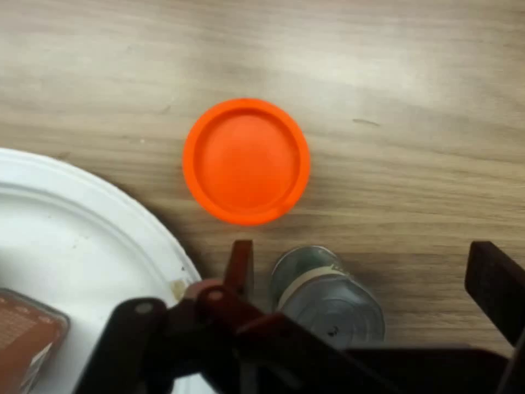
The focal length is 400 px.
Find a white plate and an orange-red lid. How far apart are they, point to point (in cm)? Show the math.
White plate: pixel (79, 249), depth ≈ 20.7 cm
Orange-red lid: pixel (246, 164), depth ≈ 16.2 cm
Difference in the image plane ≈ 9.9 cm
Depth difference = 20.7 - 16.2 = 4.5 cm
Straight-line distance = sqrt(difference in the image plane^2 + depth difference^2) = sqrt(9.9^2 + 4.5^2) = 10.9 cm
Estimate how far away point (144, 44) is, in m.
0.204
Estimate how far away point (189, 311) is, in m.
0.114
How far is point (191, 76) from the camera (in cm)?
20.7
